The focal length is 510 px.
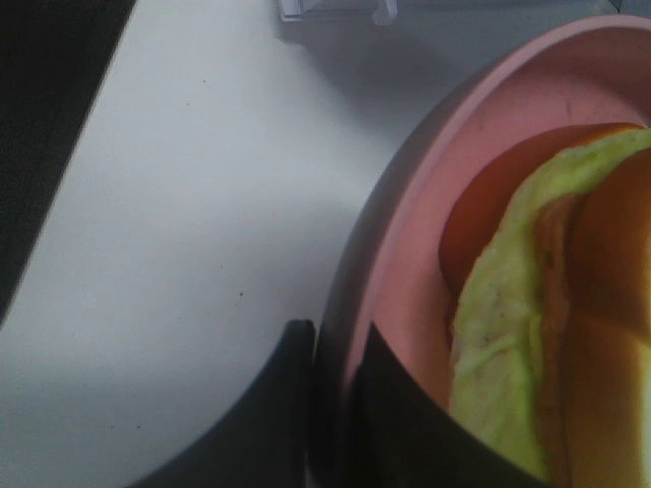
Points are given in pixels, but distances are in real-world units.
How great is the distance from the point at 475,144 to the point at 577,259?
0.038 meters

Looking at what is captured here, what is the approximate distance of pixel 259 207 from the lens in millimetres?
279

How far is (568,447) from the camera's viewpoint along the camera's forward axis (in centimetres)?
11.0

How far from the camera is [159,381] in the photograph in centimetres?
25.0

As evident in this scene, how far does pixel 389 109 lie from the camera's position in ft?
1.086

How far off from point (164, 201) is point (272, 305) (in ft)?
0.269

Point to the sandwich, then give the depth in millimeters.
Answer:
[569,336], 113 millimeters

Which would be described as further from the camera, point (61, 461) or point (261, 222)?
point (261, 222)

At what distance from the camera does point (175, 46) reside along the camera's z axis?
0.256m

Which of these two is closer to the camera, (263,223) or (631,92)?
(631,92)

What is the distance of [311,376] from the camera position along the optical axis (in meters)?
0.096

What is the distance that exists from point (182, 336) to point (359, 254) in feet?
0.607

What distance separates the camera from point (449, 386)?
13.0 cm

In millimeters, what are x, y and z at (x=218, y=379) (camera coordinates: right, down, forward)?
(-56, 82, 266)

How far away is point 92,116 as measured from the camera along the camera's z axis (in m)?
0.235

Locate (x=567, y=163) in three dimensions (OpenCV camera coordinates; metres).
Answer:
(0.059, -0.015, 0.125)

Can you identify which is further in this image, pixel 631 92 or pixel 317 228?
pixel 317 228

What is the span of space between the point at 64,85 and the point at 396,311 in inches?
7.40
